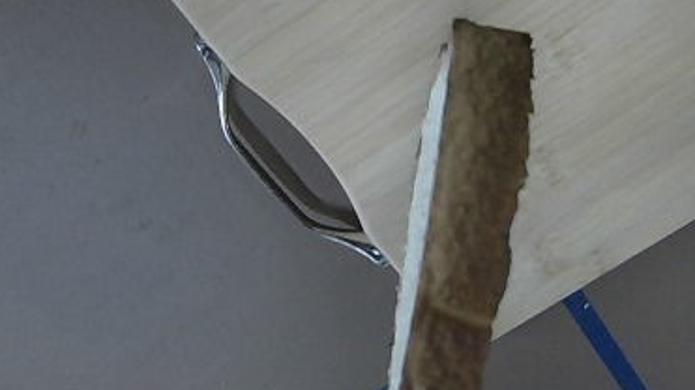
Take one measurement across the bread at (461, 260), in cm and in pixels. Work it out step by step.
Physical size ~ 2.1 cm
Edges: (405, 252), (509, 268)
Apparent size = sqrt((509 - 405)**2 + (268 - 252)**2) = 105 px
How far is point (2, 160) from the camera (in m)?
0.303
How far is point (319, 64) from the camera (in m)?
0.290
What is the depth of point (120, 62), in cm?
29.4
